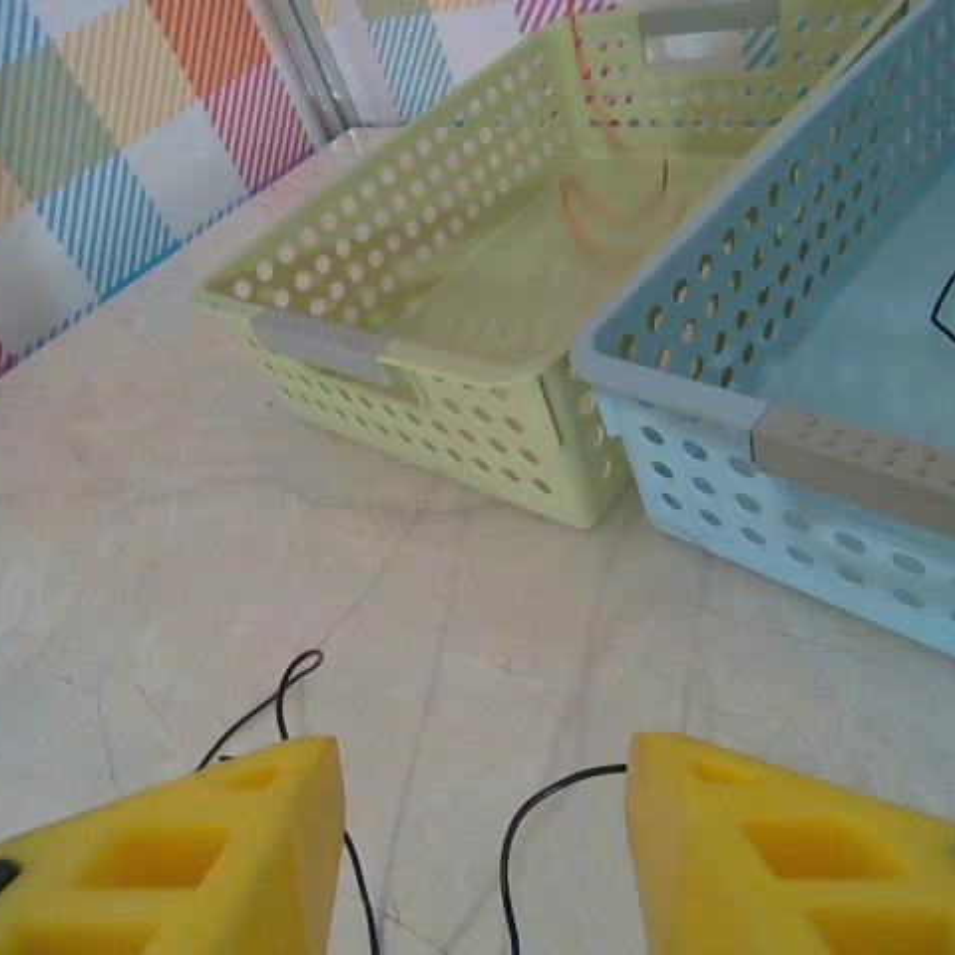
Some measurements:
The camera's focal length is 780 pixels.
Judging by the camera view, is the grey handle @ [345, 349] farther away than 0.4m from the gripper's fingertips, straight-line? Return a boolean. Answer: false
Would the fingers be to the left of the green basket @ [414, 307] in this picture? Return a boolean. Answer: false
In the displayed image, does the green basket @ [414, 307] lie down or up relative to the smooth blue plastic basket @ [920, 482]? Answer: up
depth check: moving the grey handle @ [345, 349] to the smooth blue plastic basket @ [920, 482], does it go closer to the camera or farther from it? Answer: closer
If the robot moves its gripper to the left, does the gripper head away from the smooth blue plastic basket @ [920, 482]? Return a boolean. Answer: true
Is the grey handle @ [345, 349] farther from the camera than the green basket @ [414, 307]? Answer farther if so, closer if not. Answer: closer
